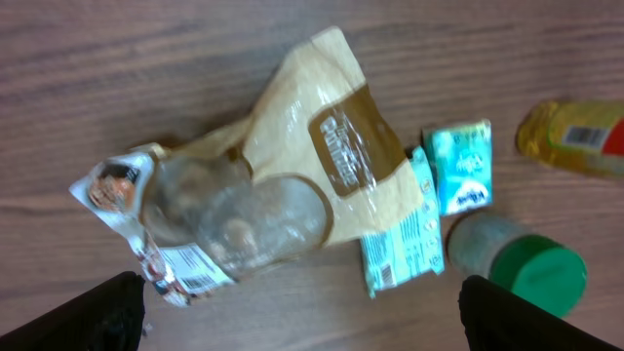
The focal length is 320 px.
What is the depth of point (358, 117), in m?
0.22
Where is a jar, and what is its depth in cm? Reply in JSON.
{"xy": [497, 252], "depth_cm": 25.2}
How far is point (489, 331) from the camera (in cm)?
8.1
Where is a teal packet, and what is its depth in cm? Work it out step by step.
Pixel: (458, 145)
Endpoints: (435, 173), (491, 162)
Size in the image = sqrt((491 - 435)^2 + (173 - 162)^2) = 57 px
Physical size ≈ 4.9 cm
Depth = focal length * physical size / size in the image = 320 * 4.9 / 57 = 27.5 cm
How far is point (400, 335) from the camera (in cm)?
32.4
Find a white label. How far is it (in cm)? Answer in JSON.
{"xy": [200, 276], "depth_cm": 23.4}
